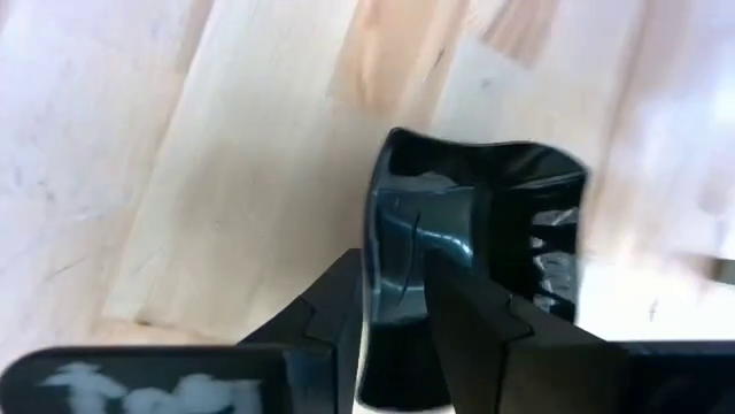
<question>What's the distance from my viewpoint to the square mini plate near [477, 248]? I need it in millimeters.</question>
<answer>around 135 mm</answer>
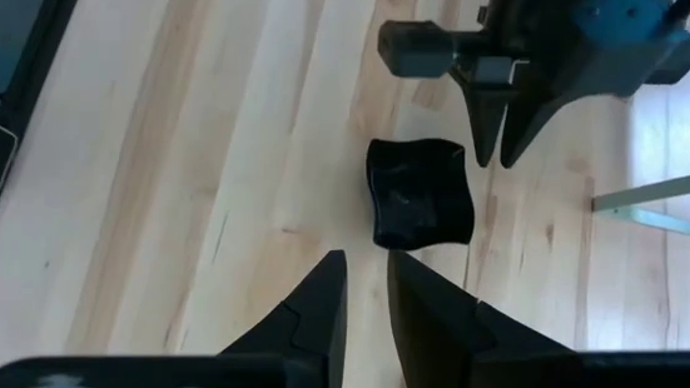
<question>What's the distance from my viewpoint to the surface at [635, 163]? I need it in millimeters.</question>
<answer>around 432 mm</answer>
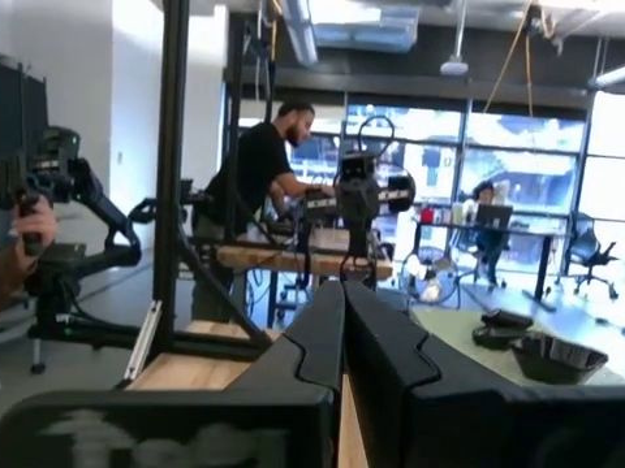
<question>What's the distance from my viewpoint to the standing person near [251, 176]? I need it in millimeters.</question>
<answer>around 2251 mm</answer>
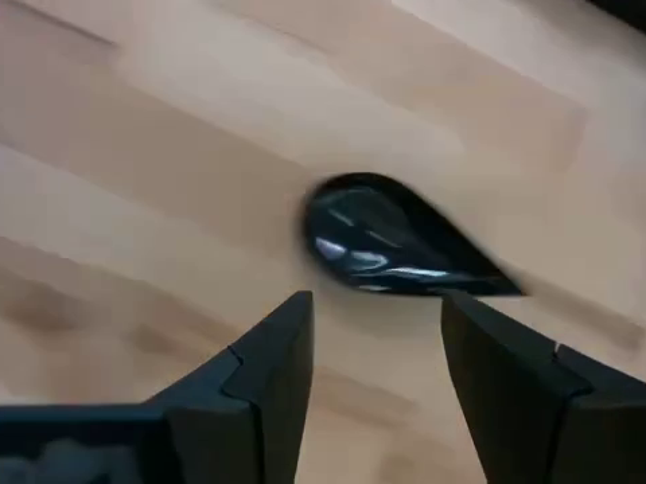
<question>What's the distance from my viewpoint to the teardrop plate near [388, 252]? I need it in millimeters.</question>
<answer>around 176 mm</answer>
